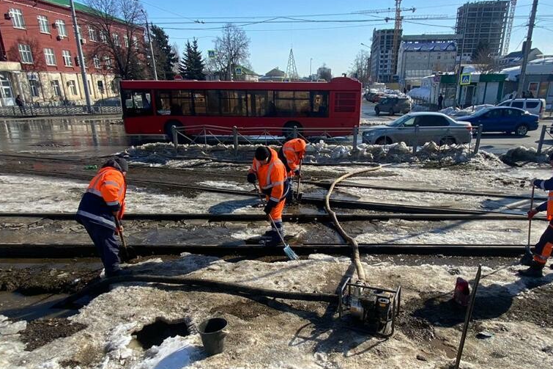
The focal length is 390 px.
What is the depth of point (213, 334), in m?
3.723
